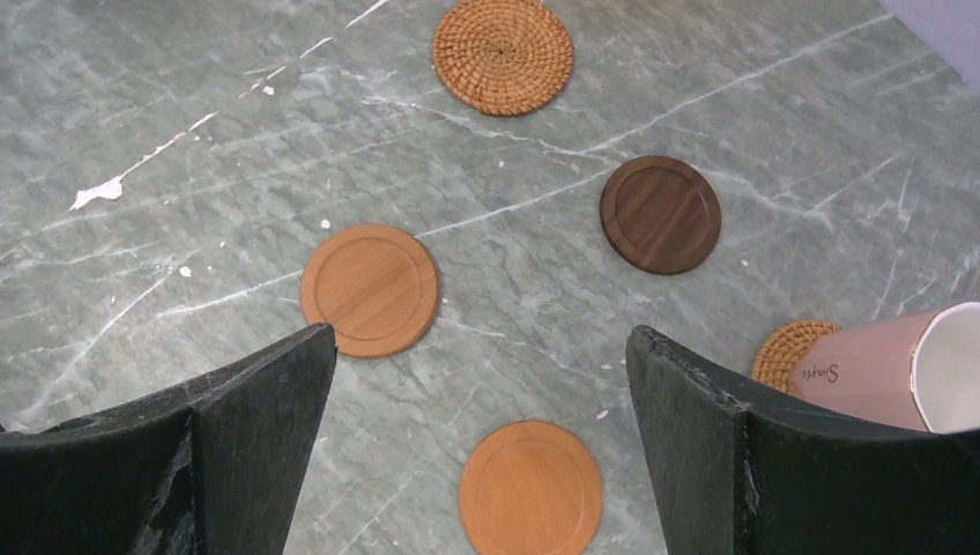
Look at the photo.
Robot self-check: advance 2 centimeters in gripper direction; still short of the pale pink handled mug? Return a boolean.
True
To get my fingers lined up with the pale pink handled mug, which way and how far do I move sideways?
Right 19.6 centimeters
